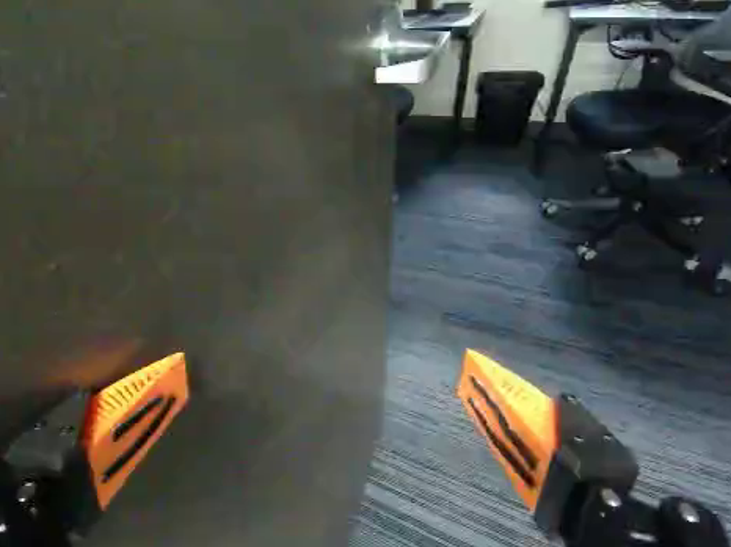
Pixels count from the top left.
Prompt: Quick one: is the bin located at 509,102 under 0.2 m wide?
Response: no

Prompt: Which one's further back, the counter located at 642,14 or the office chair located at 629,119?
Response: the counter

